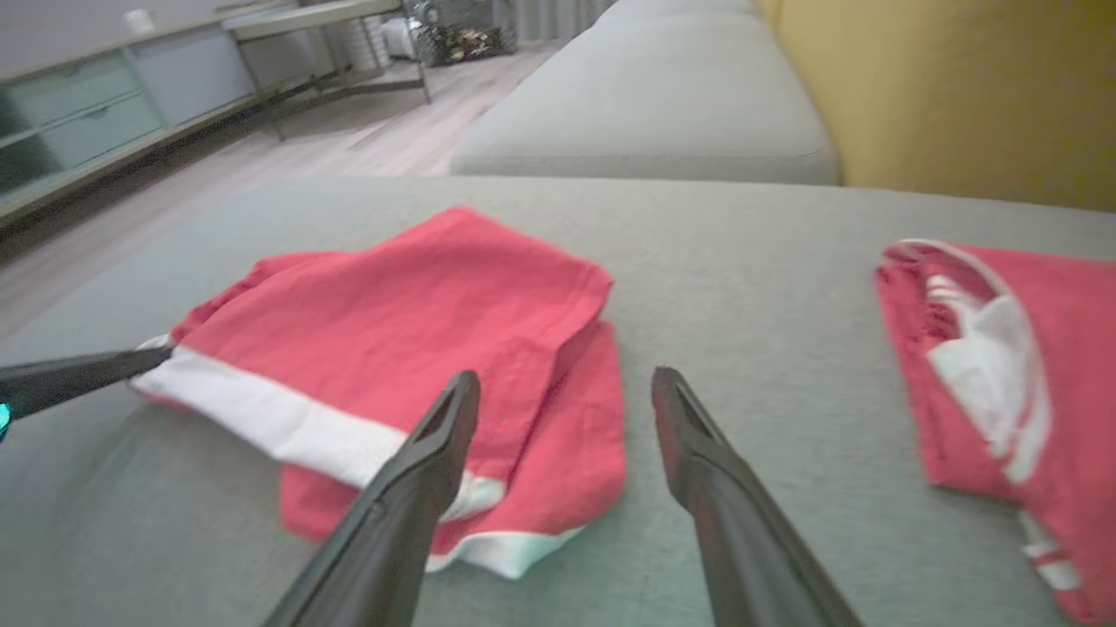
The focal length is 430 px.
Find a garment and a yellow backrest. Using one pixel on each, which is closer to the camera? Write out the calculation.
Garment: at (393, 314), depth: about 21.9 cm
Yellow backrest: at (959, 87), depth: about 39.5 cm
Comparison: 21.9 < 39.5
Closer to the camera: garment
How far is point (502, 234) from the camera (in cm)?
22.6
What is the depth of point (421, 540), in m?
0.073
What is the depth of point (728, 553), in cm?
6.5
